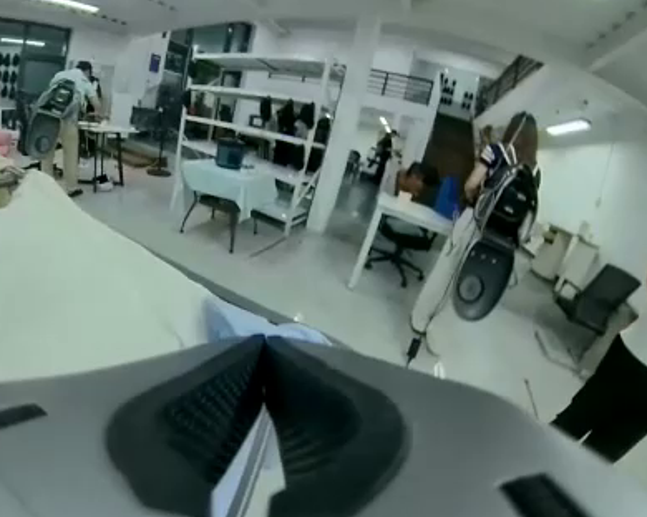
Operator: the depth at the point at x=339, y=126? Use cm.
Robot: 261.5 cm
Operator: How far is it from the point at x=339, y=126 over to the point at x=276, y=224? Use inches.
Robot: 53.7 in
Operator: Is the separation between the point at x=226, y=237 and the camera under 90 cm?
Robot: no
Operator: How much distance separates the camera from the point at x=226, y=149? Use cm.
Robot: 180.5 cm
